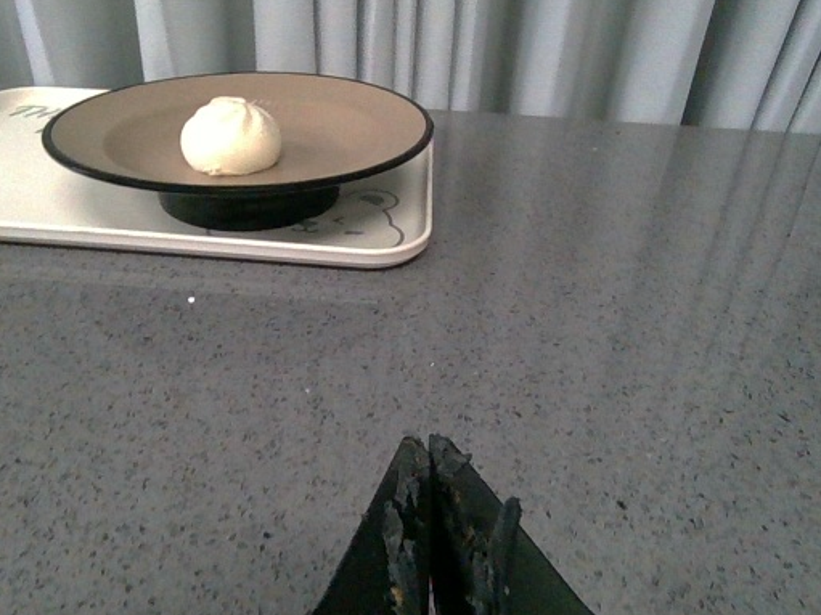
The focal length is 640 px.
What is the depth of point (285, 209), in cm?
36.9
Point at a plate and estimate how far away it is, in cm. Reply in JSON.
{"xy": [346, 129], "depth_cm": 43.4}
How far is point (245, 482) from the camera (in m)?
0.211
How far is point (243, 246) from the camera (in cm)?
32.9
